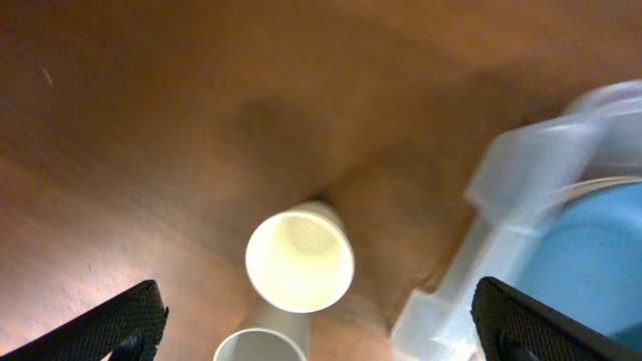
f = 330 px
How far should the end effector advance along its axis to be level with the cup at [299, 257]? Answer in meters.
0.178 m

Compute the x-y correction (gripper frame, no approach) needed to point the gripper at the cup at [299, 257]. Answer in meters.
0.022 m left; 0.131 m down

